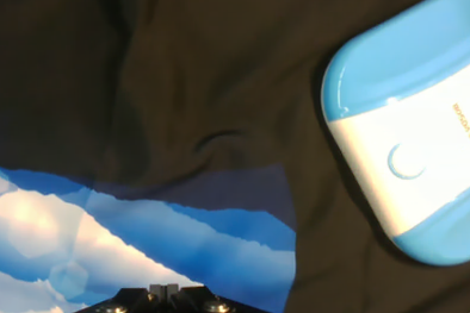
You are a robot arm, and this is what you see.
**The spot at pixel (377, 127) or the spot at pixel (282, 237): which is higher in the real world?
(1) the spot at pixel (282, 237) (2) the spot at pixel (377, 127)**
2

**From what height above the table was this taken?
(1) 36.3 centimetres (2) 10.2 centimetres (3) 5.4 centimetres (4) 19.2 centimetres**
1

